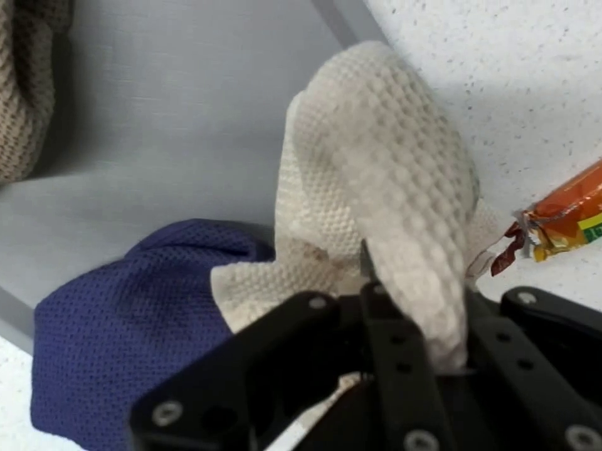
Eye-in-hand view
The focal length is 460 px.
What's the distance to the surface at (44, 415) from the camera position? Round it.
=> Depth: 12 inches.
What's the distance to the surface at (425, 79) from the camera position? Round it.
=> Depth: 11 inches.
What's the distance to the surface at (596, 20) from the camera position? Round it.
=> Depth: 10 inches.
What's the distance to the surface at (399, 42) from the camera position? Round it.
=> Depth: 10 inches.
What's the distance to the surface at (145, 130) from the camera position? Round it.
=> Depth: 10 inches.
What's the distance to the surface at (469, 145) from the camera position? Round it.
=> Depth: 12 inches.
